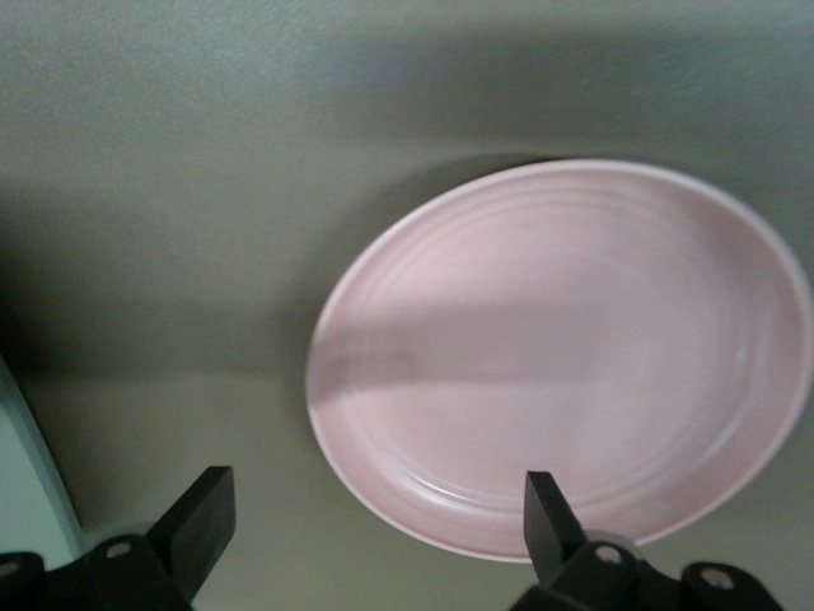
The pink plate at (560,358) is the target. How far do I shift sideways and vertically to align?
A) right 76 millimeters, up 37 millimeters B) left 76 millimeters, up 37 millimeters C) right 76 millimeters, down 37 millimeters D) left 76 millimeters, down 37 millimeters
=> A) right 76 millimeters, up 37 millimeters
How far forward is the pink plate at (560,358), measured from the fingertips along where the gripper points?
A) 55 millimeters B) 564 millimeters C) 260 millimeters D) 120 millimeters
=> A) 55 millimeters
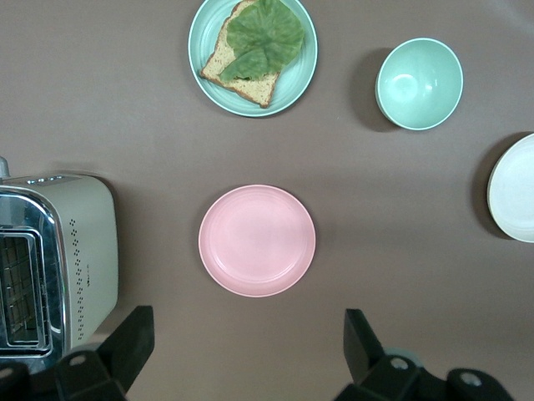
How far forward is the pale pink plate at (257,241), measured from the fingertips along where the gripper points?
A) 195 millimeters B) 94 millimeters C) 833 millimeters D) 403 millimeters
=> D) 403 millimeters
